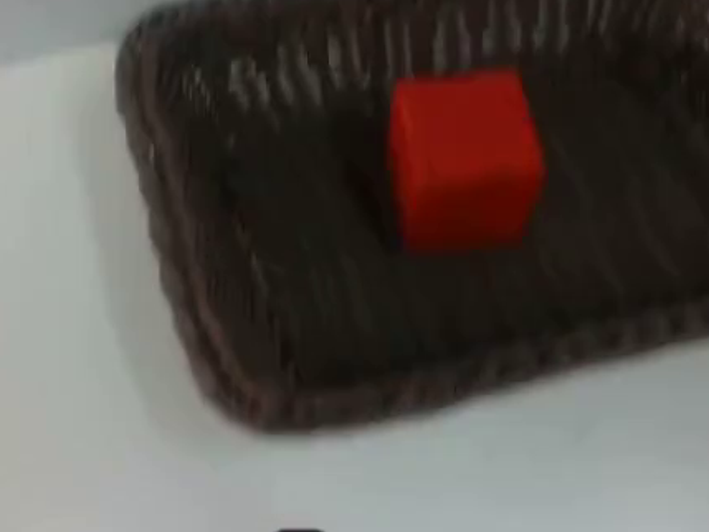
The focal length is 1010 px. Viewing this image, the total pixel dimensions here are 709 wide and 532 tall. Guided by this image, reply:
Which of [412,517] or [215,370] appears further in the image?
[412,517]

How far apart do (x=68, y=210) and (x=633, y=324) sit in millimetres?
242

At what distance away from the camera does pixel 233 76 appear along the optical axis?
0.427 metres

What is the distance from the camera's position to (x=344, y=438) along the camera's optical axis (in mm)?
400

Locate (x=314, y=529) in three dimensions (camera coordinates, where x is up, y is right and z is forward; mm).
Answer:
(-99, -15, 375)

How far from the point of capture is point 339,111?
45.3 centimetres

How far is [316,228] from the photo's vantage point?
1.398 feet

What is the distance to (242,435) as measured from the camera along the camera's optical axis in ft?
1.306

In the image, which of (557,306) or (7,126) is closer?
(557,306)

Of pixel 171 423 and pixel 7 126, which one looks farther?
pixel 7 126

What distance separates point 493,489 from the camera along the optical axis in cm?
39.4

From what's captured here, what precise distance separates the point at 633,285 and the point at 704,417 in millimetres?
60

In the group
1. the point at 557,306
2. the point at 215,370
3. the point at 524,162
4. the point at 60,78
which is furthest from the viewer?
the point at 60,78

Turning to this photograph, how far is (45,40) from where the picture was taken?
1.543 ft

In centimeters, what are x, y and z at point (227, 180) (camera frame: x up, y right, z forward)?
(3.6, -5.4, 43.4)

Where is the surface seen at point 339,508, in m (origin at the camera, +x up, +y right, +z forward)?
(-0.093, -0.006, 0.386)

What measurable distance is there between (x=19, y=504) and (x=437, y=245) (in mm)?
193

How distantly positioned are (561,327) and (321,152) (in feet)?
0.418

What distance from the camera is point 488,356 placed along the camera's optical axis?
34.5cm

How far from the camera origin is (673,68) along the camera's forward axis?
1.563ft

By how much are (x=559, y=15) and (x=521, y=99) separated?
0.079m

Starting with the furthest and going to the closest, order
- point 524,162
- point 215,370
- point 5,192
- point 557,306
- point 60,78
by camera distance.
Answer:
point 60,78 → point 5,192 → point 557,306 → point 524,162 → point 215,370

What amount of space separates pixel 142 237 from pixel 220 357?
0.400 feet
